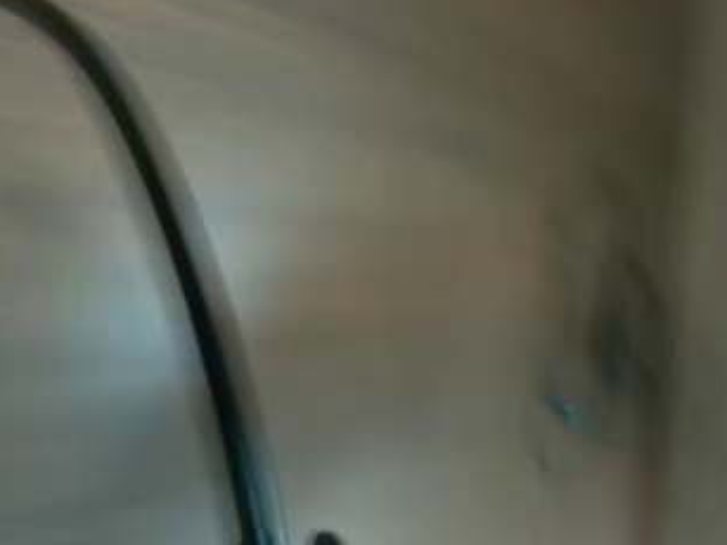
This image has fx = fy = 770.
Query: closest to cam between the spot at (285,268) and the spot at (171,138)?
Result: I'd say the spot at (171,138).
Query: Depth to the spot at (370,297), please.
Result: Somewhere near 0.459 m.
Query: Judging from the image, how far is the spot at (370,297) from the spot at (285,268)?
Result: Roughly 0.077 m.
